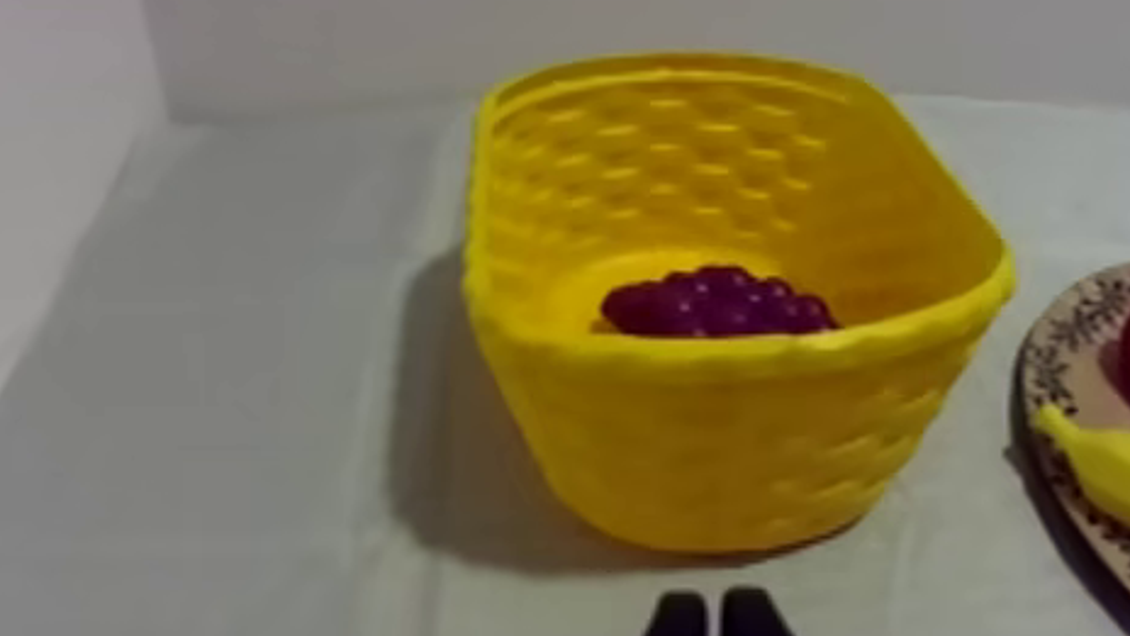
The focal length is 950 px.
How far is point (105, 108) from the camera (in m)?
0.554
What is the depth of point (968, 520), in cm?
37.5
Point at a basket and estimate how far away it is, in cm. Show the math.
Location: (724, 442)
Edges: (466, 304), (1007, 304)
Apparent size = 1007 - 466 = 541 px
Actual size: about 17.6 cm
Distance = focal length * actual size / apparent size = 950 * 17.6 / 541 = 30.9 cm
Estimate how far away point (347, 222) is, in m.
0.532
